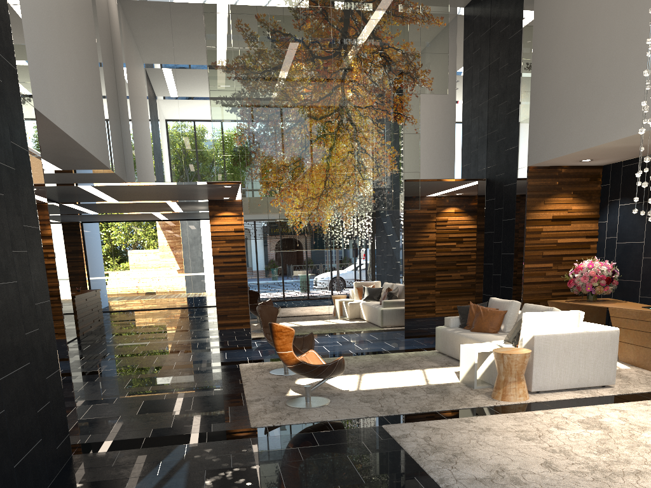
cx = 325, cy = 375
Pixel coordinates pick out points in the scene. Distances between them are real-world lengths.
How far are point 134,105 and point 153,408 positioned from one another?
17.4 feet

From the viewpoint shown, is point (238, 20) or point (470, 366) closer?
point (470, 366)

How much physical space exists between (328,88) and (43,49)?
4.46 meters

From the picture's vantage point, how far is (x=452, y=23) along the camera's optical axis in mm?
9137

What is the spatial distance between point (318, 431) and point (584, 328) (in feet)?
10.7

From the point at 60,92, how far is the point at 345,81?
4432 mm

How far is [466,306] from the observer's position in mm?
8210

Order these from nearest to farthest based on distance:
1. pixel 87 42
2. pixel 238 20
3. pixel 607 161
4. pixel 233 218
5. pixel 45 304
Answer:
pixel 45 304, pixel 87 42, pixel 238 20, pixel 607 161, pixel 233 218

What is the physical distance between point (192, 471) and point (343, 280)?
6140mm

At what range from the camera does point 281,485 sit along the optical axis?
153 inches

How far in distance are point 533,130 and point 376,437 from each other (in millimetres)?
6075

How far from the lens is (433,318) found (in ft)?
43.0

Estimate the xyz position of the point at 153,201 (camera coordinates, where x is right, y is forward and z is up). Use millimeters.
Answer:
(-3629, 11569, 3685)

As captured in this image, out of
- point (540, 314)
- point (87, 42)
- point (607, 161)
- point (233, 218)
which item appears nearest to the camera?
point (540, 314)

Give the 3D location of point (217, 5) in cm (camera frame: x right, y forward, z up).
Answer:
(-151, 763, 515)

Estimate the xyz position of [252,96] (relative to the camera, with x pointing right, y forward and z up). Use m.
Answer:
(-1.07, 7.95, 4.04)

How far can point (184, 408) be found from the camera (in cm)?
595

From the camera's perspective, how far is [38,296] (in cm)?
409

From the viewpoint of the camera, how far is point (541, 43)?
7.90 meters

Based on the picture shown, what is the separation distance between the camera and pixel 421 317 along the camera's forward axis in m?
13.2

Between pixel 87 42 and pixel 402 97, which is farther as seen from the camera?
pixel 402 97

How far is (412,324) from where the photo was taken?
12100mm

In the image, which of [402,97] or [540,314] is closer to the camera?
[540,314]
